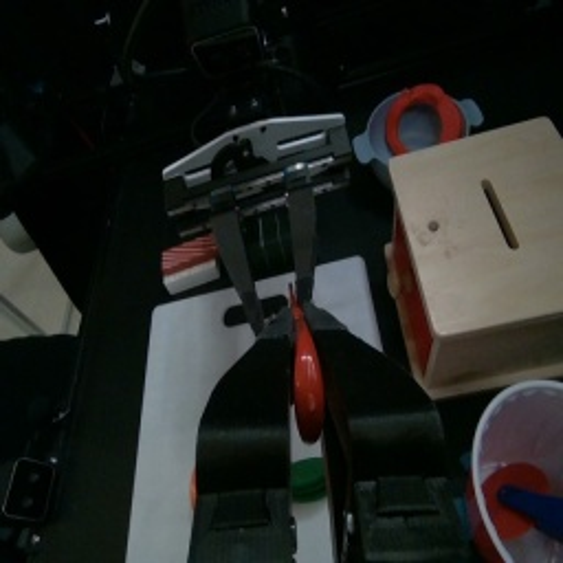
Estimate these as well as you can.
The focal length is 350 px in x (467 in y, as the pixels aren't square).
Estimate how far from the lens the surface at 432,210 is. I need it in centimeters.
32 cm
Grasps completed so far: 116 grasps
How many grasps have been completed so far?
So far, 116 grasps have been completed.
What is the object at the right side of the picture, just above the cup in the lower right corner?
It is a wooden box with a slot in its top.
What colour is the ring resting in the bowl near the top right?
Red
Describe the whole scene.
Black gripper jaws hold a slender red object above a white board on a dark table. A second gripper with metal fingers reaches in from the top, near a red-and-white striped item that looks like toy sushi. A wooden box, a bowl holding a red ring and a white container with red and blue things inside sit to the right.
